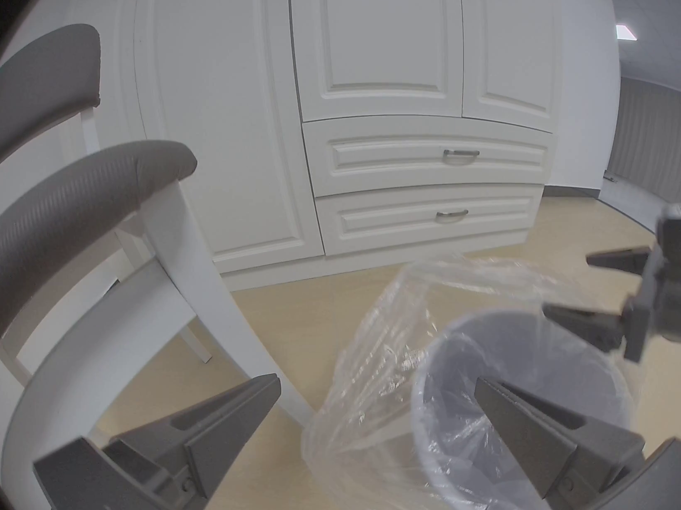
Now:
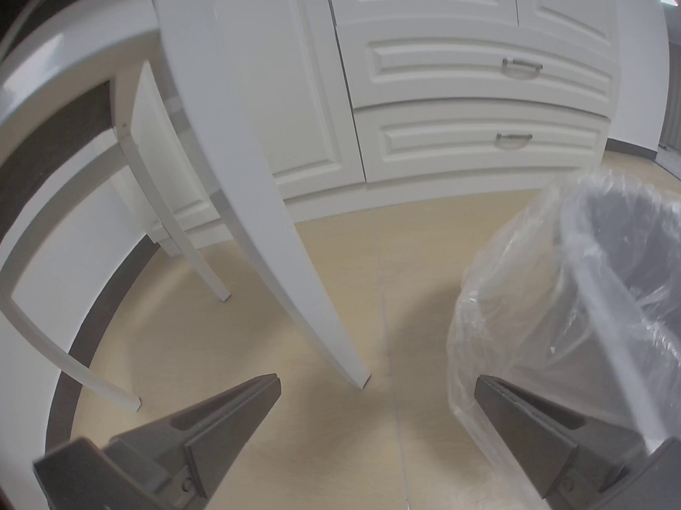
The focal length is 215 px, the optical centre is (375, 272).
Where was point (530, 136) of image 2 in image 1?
[466, 212]
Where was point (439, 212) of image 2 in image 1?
[387, 280]
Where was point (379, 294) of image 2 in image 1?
[336, 358]
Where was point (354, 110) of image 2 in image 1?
[316, 198]
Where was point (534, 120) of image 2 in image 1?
[470, 198]
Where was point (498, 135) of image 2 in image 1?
[437, 213]
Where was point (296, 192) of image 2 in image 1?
[264, 261]
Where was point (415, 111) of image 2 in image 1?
[367, 198]
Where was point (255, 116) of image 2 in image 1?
[230, 197]
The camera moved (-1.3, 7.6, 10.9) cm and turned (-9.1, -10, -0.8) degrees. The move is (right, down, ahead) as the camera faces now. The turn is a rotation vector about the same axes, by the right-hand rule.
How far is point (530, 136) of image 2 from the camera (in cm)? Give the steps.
Match in image 1: (466, 212)
Lens distortion: too large to triangulate
Estimated depth ≈ 42.8 cm
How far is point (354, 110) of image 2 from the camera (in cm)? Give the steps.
Match in image 1: (316, 198)
Lens distortion: too large to triangulate
Estimated depth ≈ 39.7 cm
